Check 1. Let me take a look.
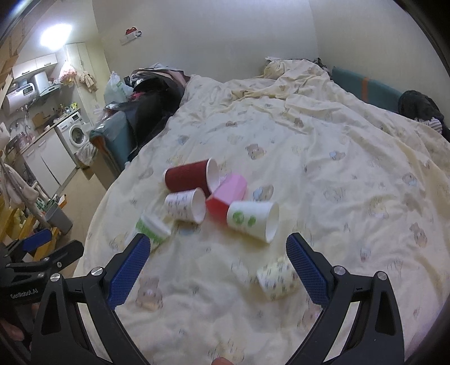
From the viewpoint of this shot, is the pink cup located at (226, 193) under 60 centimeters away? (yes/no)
yes
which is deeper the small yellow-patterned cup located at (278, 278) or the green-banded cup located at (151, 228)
the green-banded cup
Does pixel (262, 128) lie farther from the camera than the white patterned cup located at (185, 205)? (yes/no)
yes
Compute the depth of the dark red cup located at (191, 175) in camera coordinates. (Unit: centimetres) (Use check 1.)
roughly 38.4 centimeters
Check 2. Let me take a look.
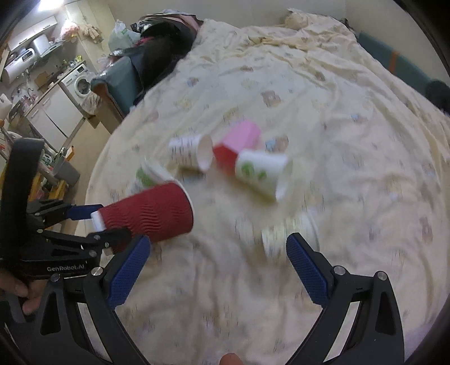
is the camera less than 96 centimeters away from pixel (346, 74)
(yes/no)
yes
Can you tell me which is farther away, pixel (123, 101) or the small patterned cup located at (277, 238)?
pixel (123, 101)
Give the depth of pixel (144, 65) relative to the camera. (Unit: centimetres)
roughly 52.0 centimeters
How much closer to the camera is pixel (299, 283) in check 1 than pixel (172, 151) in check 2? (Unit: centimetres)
12.3 centimeters
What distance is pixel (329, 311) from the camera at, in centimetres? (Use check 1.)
roughly 4.2 centimeters
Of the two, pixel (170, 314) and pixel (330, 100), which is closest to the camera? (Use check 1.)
pixel (170, 314)
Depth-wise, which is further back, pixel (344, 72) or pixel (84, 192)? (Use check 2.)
pixel (84, 192)
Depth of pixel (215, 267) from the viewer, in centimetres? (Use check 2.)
roughly 24.6 centimeters
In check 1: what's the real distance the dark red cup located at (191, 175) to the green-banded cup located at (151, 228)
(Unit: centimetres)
roughly 15.0 centimeters
